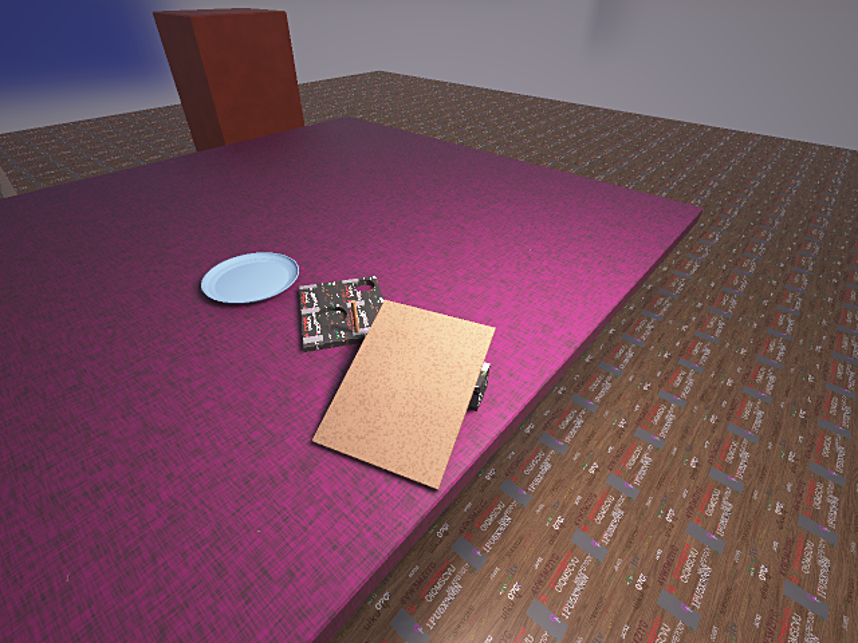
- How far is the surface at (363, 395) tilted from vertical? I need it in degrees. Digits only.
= 70
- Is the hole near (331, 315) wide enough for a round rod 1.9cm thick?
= yes
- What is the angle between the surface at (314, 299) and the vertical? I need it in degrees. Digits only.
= 90
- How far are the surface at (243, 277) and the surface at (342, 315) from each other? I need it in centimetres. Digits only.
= 17.9
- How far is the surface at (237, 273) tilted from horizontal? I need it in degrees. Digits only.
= 1
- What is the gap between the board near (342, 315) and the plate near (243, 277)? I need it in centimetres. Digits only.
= 1.1
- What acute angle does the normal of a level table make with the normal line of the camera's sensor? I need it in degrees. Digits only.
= 51
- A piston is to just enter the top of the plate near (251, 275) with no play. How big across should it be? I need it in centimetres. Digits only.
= 12.8
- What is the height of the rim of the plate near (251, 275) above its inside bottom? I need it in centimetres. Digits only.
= 0.8
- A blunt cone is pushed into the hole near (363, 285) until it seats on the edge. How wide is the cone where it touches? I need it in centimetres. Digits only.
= 3.0
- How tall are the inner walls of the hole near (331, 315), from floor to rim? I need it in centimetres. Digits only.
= 0.7
